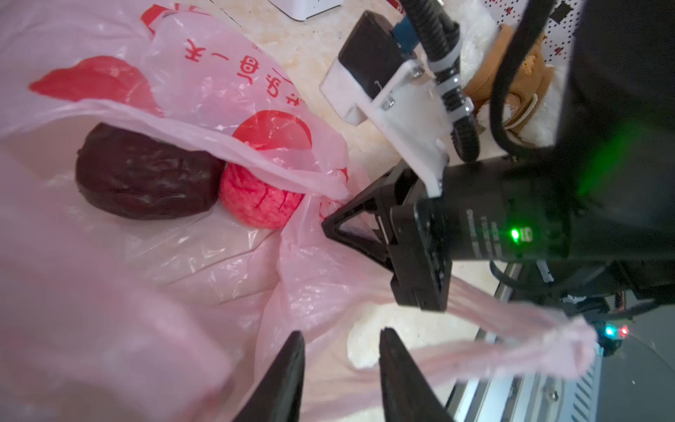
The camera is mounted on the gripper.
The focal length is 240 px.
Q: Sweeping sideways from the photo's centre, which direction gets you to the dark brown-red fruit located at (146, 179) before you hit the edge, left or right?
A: left
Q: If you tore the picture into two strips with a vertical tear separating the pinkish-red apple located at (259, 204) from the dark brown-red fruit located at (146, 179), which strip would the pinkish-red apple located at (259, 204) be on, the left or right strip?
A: right
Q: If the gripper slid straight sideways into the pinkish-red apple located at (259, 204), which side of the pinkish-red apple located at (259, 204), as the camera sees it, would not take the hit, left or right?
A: left
